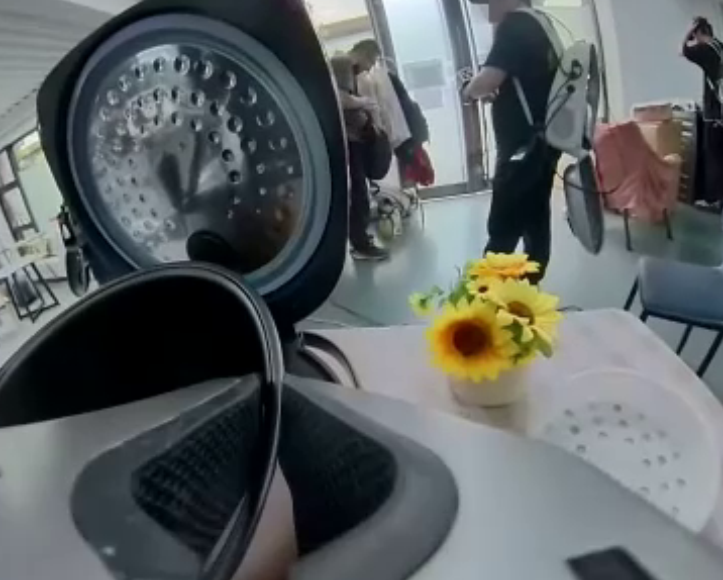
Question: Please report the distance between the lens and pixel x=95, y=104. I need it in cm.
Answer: 14.5 centimeters

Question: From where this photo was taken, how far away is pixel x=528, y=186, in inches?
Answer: 50.9 inches

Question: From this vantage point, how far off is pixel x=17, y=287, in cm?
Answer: 247.4 centimeters

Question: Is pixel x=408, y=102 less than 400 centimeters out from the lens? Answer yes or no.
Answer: Yes

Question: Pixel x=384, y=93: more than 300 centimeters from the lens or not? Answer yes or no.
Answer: No

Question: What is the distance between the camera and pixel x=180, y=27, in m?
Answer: 0.118 meters

